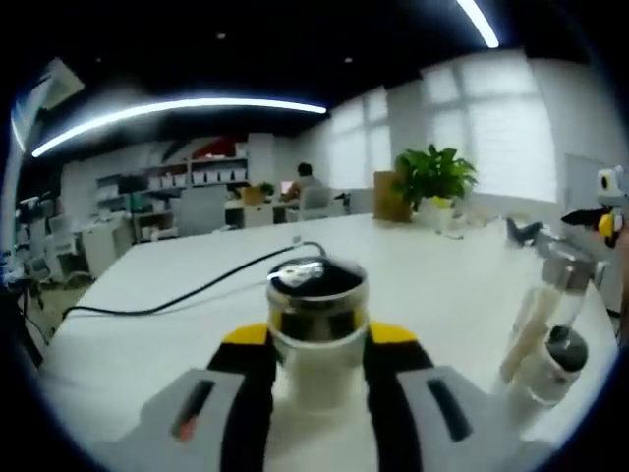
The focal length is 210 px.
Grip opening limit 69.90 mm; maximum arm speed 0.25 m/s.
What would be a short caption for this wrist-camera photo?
Gripper holding a container in an office

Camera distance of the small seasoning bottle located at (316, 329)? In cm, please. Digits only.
7.9

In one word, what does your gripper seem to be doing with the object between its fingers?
Grasping

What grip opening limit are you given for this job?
69.90 mm

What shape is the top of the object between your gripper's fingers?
It is round, like a short cylinder.

